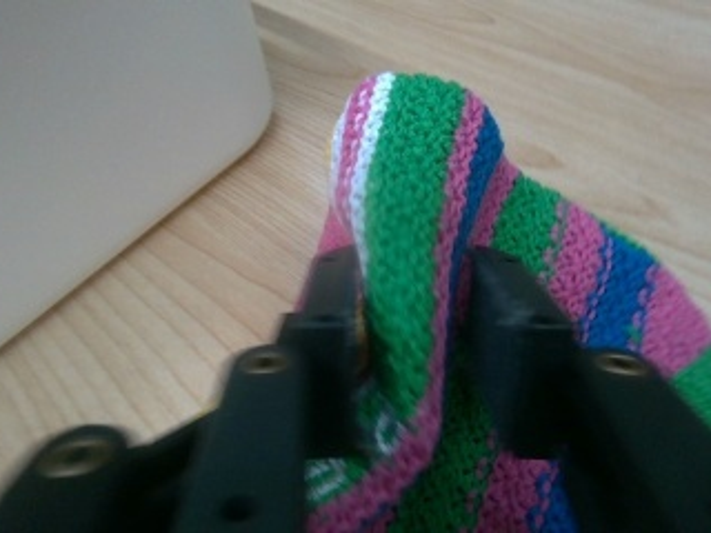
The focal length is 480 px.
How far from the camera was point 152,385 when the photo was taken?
0.143m

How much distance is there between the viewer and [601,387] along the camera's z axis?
62 mm

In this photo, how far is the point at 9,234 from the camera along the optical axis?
0.432 ft

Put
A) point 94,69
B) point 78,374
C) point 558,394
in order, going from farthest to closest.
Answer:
point 78,374 > point 94,69 > point 558,394

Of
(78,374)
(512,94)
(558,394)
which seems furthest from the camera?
(512,94)

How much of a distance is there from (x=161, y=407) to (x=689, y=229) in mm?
168

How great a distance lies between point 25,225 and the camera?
0.134 m

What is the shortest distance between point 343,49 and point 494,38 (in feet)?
0.223

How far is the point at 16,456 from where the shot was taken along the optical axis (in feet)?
0.447

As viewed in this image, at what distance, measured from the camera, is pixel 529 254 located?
10.1cm

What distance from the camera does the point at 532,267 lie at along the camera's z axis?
0.101 m

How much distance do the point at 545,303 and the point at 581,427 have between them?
0.019 meters

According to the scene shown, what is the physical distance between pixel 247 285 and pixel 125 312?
0.133 feet

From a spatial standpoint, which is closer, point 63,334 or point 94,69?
point 94,69

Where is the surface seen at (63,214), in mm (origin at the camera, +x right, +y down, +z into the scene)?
(-84, -15, 140)

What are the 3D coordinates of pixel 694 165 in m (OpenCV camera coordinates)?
(0.115, -0.034, 0.160)

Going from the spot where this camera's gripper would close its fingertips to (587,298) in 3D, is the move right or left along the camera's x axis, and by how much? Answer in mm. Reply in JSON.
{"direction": "right", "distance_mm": 37}

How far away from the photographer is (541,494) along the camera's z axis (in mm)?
85

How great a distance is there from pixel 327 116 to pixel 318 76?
28 millimetres

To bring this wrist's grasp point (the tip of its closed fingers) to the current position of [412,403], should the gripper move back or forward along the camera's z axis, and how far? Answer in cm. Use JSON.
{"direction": "back", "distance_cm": 4.0}

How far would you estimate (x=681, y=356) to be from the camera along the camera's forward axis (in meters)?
0.095

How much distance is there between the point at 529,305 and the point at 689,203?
11.6 centimetres

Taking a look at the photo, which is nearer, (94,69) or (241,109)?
(94,69)

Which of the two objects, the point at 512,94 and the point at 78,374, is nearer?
the point at 78,374

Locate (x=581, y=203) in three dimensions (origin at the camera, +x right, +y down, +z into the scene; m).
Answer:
(0.075, -0.021, 0.158)

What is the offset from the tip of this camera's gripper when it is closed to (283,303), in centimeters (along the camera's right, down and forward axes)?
(-3.4, 0.5, 4.0)

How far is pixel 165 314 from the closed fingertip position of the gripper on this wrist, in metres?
0.084
